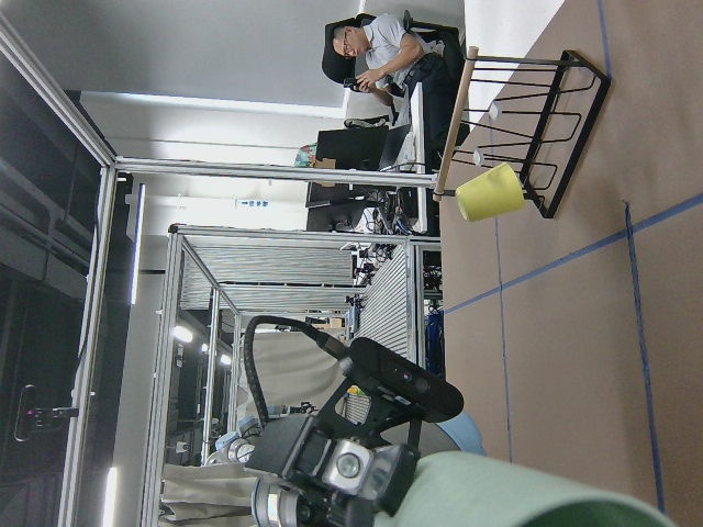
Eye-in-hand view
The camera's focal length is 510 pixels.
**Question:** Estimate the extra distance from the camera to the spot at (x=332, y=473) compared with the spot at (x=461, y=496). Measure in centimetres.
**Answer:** ~6.2 cm

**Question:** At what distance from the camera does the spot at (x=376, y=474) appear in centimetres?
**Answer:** ~21.1 cm

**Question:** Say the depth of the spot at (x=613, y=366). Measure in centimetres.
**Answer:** ~64.8 cm

